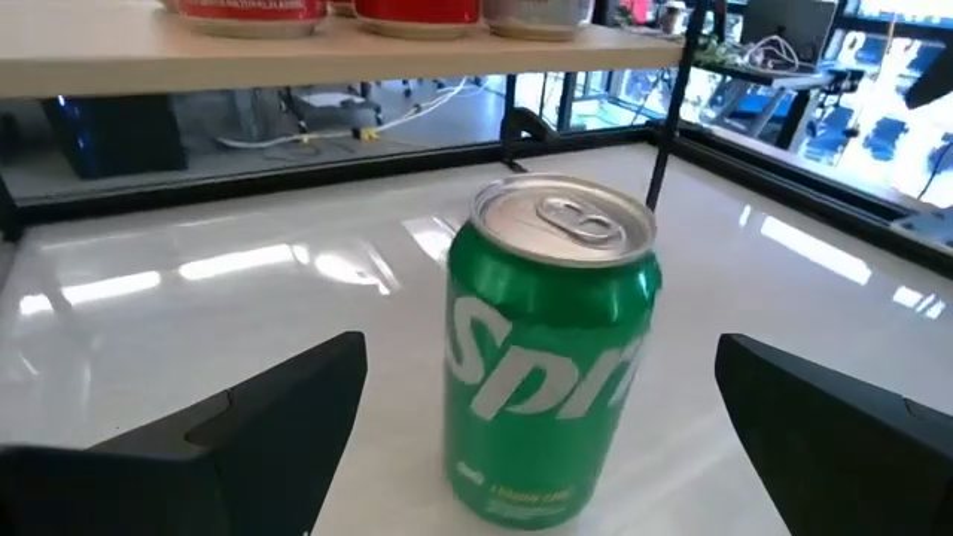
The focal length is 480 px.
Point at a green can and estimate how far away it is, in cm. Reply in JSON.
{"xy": [554, 285], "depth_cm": 12.6}
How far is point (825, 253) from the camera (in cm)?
39.1
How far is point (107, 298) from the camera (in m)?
0.29
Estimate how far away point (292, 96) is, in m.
3.11
